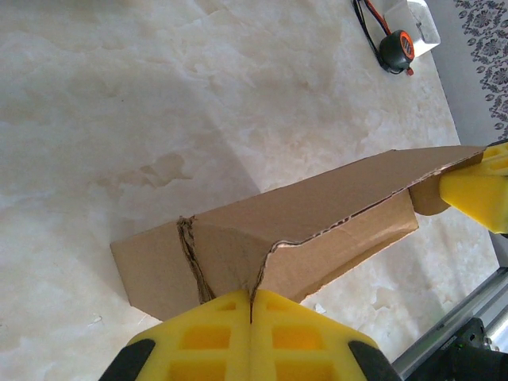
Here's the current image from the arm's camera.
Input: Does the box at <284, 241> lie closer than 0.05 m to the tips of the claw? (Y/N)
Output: Y
